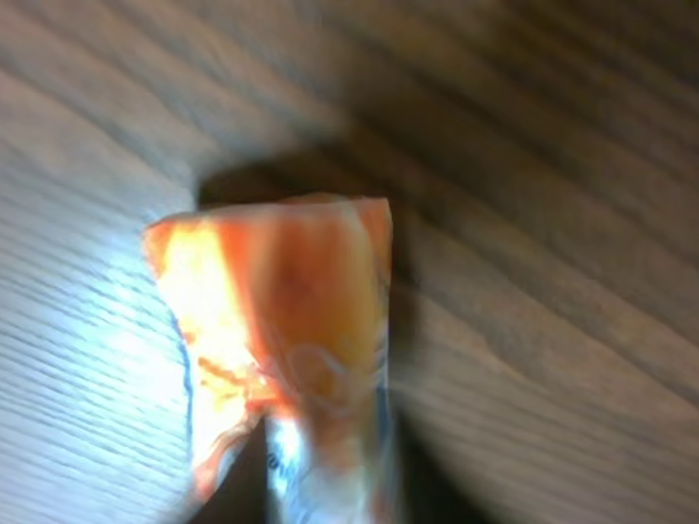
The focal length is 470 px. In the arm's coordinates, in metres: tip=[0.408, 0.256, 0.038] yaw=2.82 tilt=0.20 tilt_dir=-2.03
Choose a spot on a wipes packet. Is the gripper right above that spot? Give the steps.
Wipes packet: at (271, 270)
Going straight down, the gripper lands at: (316, 426)
Offset right in the image ≈ -0.009 m
Offset up in the image ≈ 0.031 m
Image right, in the arm's axes = (cos(yaw), sin(yaw)) = (cos(2.82), sin(2.82)) = (-0.949, 0.316)
Image up, in the arm's axes = (-sin(yaw), cos(yaw)) = (-0.316, -0.949)
Move = offset right * image right + offset up * image up = -0.009 * (-0.949, 0.316) + 0.031 * (-0.316, -0.949) = (-0.001, -0.032) m
New position = tip + move = (0.408, 0.256) + (-0.001, -0.032) = (0.407, 0.224) m
Length of the move = sqrt((-0.001)^2 + (-0.032)^2) = 0.032 m
Lined up (within 0.02 m)? 0.032 >= 0.02, so no
